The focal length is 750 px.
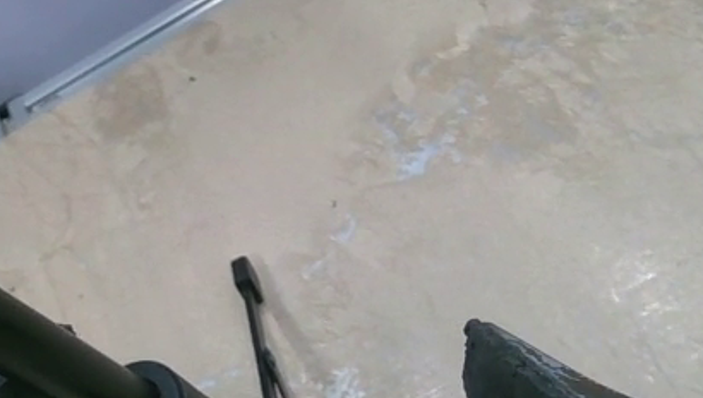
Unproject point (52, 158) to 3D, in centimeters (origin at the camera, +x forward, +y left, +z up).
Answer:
(38.7, 16.1, 2.2)

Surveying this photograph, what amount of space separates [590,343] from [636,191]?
6.7 centimetres

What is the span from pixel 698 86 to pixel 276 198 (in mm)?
182

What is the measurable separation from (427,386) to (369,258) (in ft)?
0.200

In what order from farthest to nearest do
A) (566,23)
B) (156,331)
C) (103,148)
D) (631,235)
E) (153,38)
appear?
(153,38)
(103,148)
(566,23)
(156,331)
(631,235)

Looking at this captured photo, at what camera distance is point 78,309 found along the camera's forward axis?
1.093 ft

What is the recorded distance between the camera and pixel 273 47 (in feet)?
1.285

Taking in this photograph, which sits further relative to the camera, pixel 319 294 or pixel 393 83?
pixel 393 83

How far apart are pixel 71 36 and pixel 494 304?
0.313 metres

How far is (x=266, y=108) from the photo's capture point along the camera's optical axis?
37.1 centimetres

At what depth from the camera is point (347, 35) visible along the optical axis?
1.259 ft

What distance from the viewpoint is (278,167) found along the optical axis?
351 mm

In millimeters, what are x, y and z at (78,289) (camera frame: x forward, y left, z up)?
(339, 130, -42)

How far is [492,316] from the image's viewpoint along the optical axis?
11.44 inches

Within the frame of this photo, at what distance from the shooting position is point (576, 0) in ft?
1.184

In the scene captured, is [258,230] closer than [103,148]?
Yes

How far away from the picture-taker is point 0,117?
1.464 ft

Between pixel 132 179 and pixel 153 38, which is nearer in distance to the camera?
pixel 132 179

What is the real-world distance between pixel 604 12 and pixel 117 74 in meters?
0.249

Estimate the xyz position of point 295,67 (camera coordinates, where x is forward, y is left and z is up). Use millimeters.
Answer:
(381, 29, 66)

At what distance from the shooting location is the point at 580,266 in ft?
0.963

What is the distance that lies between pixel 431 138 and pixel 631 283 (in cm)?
10.5

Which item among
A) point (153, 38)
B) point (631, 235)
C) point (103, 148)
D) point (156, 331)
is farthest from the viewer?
point (153, 38)
